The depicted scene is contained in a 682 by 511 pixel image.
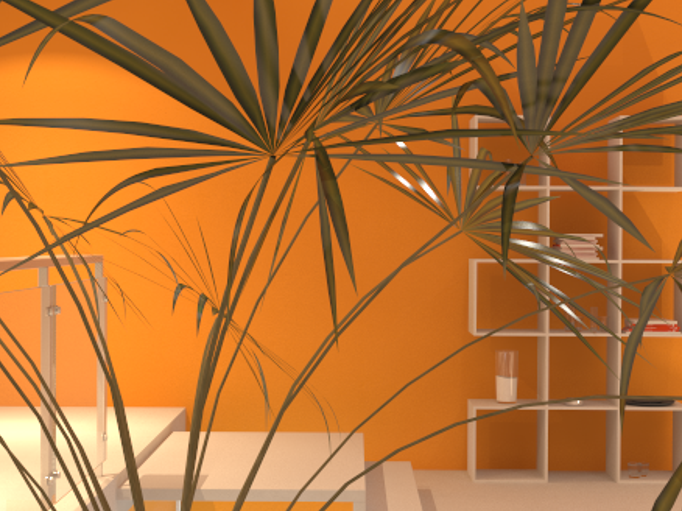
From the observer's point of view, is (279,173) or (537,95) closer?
(537,95)

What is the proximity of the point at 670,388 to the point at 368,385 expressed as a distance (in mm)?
1731

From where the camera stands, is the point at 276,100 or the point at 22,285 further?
the point at 22,285

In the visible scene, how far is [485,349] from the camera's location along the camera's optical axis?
26.0 ft

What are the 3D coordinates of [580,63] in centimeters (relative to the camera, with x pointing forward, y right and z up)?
(789, 137, 110)

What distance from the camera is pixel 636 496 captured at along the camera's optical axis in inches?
281

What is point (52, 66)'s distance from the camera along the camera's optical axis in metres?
7.92

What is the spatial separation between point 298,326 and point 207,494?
7.81ft

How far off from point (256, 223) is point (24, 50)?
1.66 meters

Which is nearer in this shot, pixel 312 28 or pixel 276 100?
pixel 312 28

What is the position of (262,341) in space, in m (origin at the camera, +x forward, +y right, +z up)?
(7.92, -0.45, -0.50)

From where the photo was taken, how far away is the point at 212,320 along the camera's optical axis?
7.93 meters

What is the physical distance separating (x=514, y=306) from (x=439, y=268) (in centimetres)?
48

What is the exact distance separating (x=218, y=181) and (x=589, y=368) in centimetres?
238

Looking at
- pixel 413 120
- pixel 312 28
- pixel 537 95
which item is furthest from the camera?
pixel 413 120

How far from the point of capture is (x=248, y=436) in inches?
280

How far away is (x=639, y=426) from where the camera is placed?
791 centimetres

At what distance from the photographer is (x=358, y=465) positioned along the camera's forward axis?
6244 millimetres

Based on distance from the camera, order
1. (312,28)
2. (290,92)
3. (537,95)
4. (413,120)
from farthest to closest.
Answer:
(413,120)
(537,95)
(290,92)
(312,28)

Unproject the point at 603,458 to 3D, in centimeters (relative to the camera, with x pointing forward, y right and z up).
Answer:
(792, 150, -117)

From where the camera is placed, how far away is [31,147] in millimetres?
7928

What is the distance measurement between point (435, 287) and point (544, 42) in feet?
19.6

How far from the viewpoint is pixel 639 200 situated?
7.90 metres
